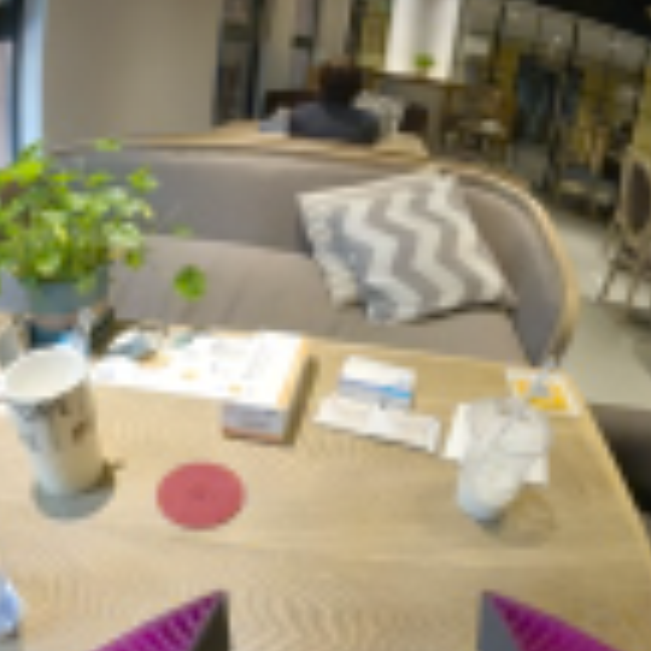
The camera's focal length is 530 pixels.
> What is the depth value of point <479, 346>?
127.4cm or so.
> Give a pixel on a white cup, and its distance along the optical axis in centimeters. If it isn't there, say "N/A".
<497, 467>, 47.4cm
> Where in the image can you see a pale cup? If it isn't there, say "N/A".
<63, 430>
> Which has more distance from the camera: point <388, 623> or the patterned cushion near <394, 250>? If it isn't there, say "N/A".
The patterned cushion near <394, 250> is the farther one.
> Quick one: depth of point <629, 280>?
About 355.1cm from the camera.
